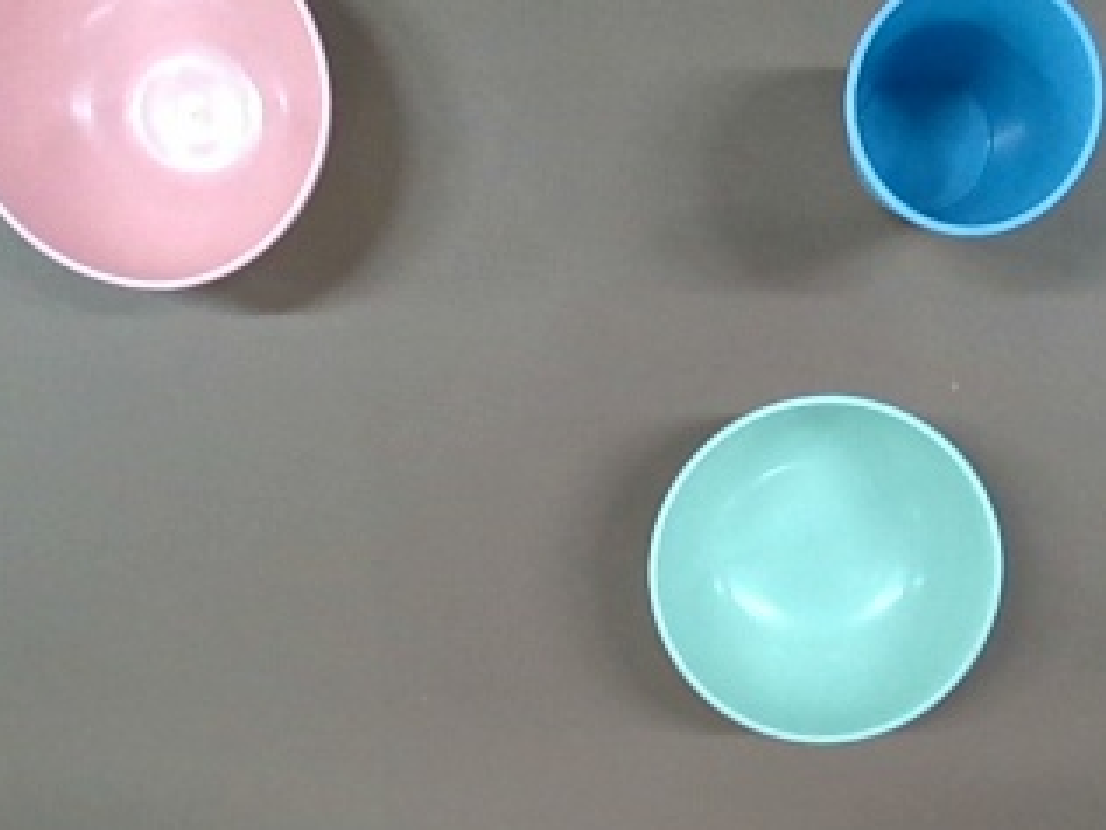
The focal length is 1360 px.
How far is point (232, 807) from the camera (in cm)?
59.1
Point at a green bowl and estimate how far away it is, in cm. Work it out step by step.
Location: (827, 544)
Endpoints: (649, 569), (1002, 569)
Apparent span = 1002 - 649 = 353 px
Real span ~ 13.7 cm
Depth = focal length * real span / apparent span = 1360 * 13.7 / 353 = 52.8 cm
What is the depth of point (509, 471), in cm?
56.1
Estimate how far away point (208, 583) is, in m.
0.569
